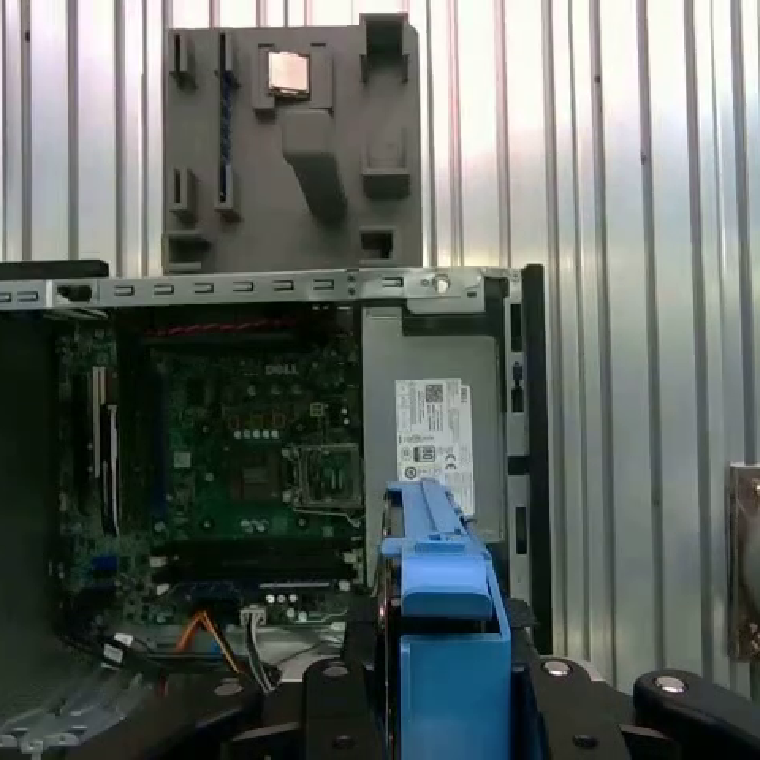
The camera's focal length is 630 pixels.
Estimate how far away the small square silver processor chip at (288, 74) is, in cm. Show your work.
True size: about 3.5 cm
Endpoints: (288, 53), (288, 95)
Size in the image = 95 - 53 = 42 px
Depth = focal length * true size / size in the image = 630 * 3.5 / 42 = 52.5 cm
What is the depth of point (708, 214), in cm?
52.0
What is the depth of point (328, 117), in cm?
37.4
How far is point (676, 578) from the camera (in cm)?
51.5
